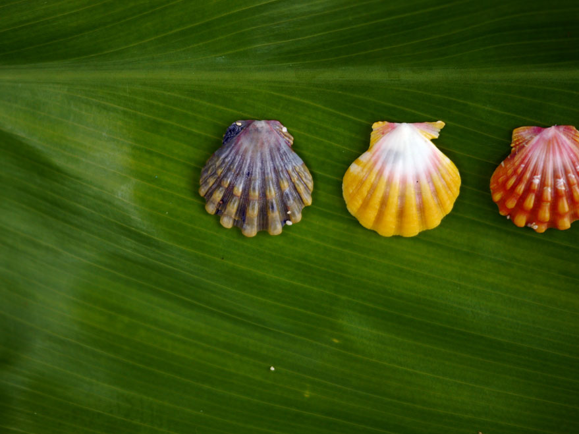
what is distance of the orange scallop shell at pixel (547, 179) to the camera The orange scallop shell at pixel (547, 179) sits about 11.2 centimeters away.
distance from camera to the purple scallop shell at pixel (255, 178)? It's roughly 11.7 centimeters from the lens.
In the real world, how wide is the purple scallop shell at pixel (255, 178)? That'd be about 2.4 centimeters.
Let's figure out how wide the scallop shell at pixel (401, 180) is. roughly 2.7 centimeters
